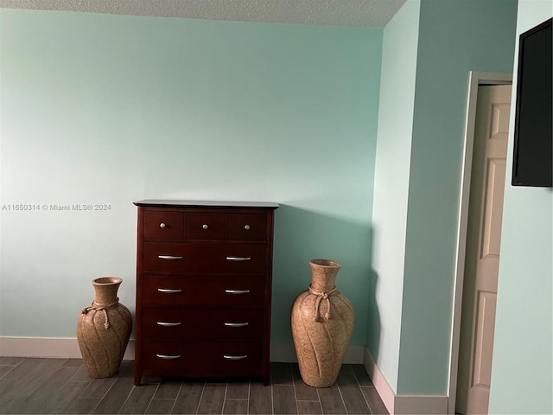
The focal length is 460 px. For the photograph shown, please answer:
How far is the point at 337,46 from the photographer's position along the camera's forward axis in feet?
10.8

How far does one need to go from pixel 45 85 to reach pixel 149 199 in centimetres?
108

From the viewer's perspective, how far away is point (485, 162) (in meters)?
2.61

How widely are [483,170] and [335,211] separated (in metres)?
1.09

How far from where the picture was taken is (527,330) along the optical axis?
4.87 ft

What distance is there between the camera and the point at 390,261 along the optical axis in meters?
2.89

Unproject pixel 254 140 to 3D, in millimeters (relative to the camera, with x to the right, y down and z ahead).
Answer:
(-160, -487, 3307)

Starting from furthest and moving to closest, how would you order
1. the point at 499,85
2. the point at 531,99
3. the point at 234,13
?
1. the point at 234,13
2. the point at 499,85
3. the point at 531,99

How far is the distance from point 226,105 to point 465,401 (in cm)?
247

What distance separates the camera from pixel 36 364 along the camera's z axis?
3.20 metres

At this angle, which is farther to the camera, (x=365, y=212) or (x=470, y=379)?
(x=365, y=212)

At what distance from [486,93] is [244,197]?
1710mm

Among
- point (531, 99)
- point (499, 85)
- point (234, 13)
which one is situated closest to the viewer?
point (531, 99)

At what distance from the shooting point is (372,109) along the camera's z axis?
3312 millimetres

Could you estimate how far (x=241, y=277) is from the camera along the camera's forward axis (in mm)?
2953

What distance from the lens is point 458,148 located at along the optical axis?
2592mm

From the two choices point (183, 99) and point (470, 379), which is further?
point (183, 99)

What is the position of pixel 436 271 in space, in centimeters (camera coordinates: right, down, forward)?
(93, 37, 264)

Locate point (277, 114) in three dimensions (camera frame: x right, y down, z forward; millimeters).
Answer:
(9, -673, 3297)

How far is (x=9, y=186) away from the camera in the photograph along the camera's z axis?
3.26 m

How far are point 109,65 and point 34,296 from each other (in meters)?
1.76

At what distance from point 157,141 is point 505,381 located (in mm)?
2600

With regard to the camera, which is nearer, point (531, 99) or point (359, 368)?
point (531, 99)
